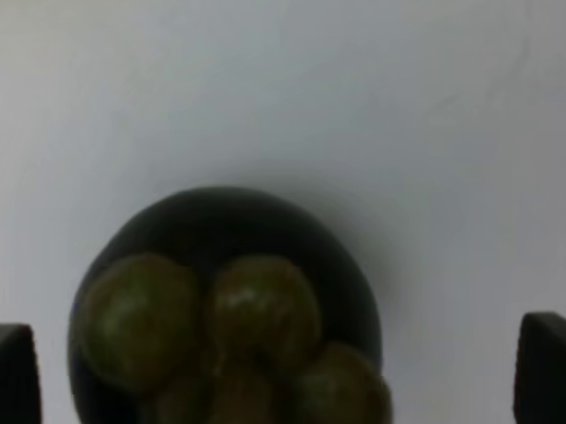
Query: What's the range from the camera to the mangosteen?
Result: around 5 inches
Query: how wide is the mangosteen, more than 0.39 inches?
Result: yes
